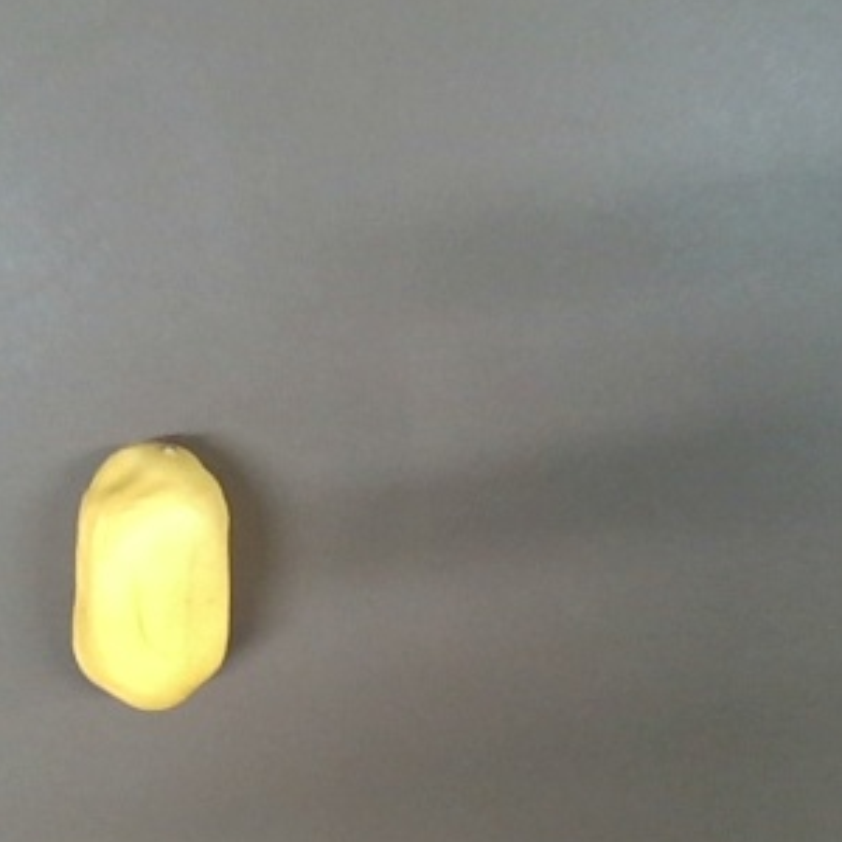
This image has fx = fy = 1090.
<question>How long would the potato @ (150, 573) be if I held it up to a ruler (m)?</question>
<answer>~0.090 m</answer>
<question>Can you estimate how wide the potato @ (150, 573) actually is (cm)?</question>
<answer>~5.2 cm</answer>
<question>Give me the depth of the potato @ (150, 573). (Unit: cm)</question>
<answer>~34.9 cm</answer>
